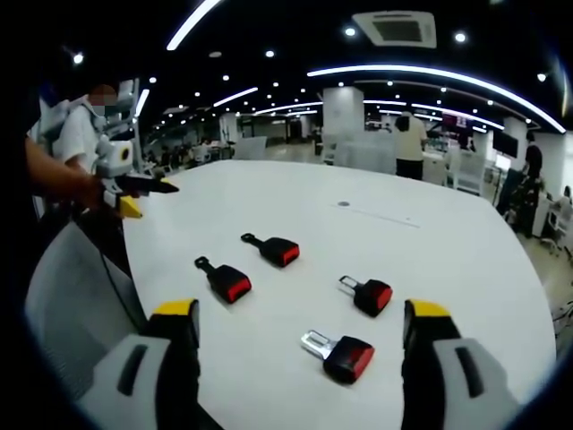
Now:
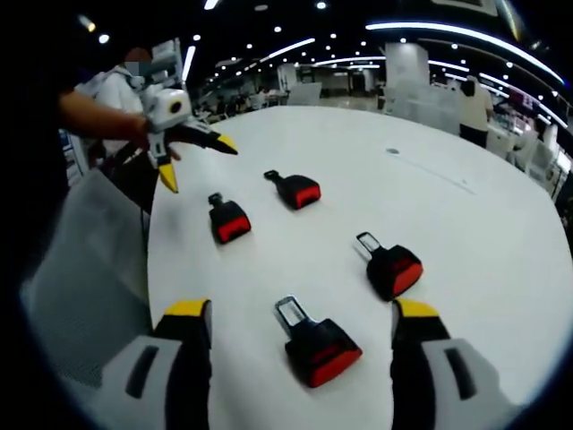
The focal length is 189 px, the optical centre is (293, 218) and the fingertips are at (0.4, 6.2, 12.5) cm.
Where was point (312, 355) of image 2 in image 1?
[344, 361]
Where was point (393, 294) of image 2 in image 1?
[378, 311]
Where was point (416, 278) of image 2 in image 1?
[389, 297]
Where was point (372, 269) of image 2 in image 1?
[357, 299]
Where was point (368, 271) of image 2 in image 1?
[355, 302]
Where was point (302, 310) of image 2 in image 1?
[323, 336]
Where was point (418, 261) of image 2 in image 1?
[388, 286]
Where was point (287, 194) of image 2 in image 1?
[272, 255]
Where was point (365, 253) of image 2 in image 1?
[349, 290]
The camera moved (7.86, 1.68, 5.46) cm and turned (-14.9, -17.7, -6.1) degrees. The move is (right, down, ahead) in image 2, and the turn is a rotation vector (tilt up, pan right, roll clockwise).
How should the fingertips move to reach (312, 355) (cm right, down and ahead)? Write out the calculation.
Match in image 1: (344, 361)
Lens distortion: too large to triangulate
Depth: about 10.9 cm
Right of the camera: about 1.3 cm
Down from the camera: about 9.8 cm
Offset = (right, down, depth) - fingertips = (1.3, 9.8, 10.9) - (0.4, 6.2, 12.5) = (0.9, 3.6, -1.6) cm
If I closed now, would that point be between the fingertips? no
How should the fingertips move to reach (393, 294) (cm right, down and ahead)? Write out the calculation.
Match in image 1: (378, 311)
Lens distortion: noticeable, but triangulation still works here
Corrected for the turn = (378, 311) rotated by (14.9, 17.7, 6.1) degrees = (438, 280)
Parallax in x = 438 - 393 = 45 px
Pixels from centre = 438 - 293 = 145 px
Depth = (focal length * move right - pixels from centre * move ahead) / parallax = (189 * 7.86 - 145 * 5.46) / 45 = (1485.54 - 791.7) / 45 = 693.84 / 45 = 15.4 cm
Right of the camera: about 9.6 cm
Down from the camera: about 7.3 cm
Offset = (right, down, depth) - fingertips = (9.6, 7.3, 15.4) - (0.4, 6.2, 12.5) = (9.2, 1.1, 2.9) cm
If I closed now, would that point be between the fingertips? no
